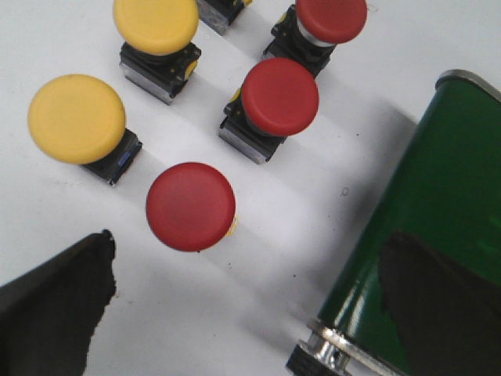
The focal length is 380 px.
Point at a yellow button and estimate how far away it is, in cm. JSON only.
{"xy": [77, 113], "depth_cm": 16.0}
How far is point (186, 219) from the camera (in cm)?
16.2
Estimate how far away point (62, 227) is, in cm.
22.1
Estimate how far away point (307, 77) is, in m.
0.186
